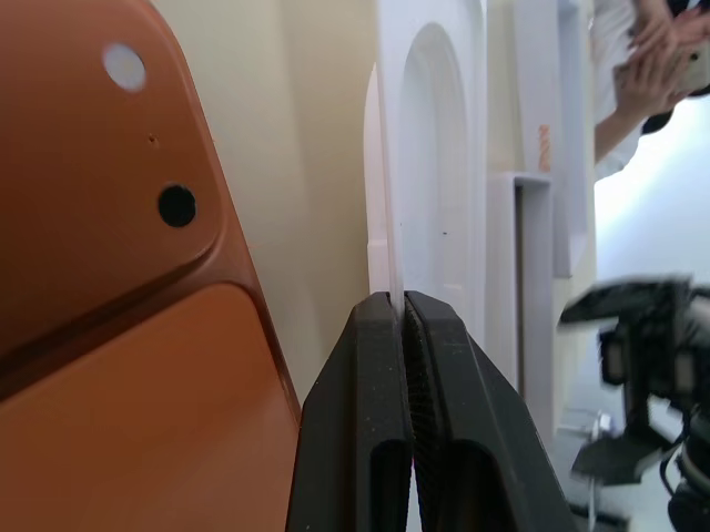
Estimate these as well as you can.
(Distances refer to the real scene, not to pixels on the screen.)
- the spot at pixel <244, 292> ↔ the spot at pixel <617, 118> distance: 38in
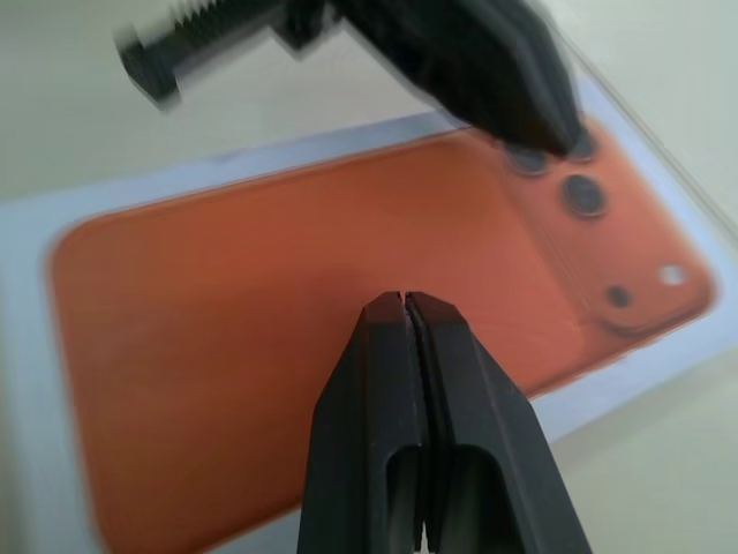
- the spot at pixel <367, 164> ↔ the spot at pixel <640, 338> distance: 3in
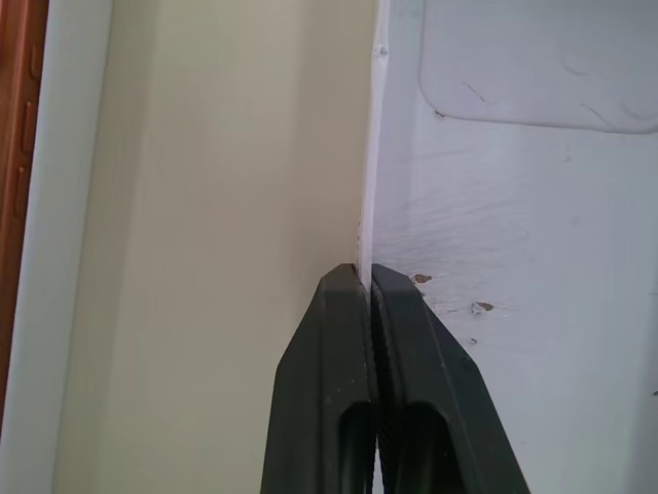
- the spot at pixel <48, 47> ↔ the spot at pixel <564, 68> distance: 5in
